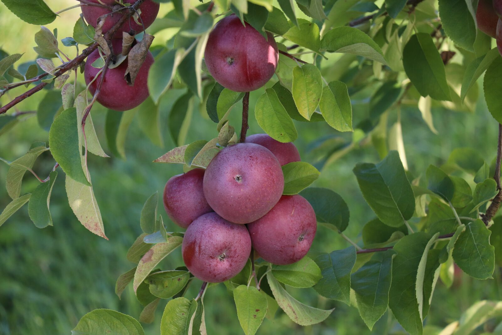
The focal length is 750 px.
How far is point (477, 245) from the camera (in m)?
0.719
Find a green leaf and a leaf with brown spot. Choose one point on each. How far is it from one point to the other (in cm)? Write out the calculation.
Green leaf: at (373, 287), depth ~ 75.0 cm
Leaf with brown spot: at (154, 258), depth ~ 71.4 cm
Offset across the image ~ 21.9 cm
Depth offset = 75.0 - 71.4 = 3.6 cm
Distance = sqrt(offset across the image**2 + depth offset**2) = sqrt(21.9**2 + 3.6**2) = 22.2 cm
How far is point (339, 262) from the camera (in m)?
0.748
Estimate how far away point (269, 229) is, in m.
0.703
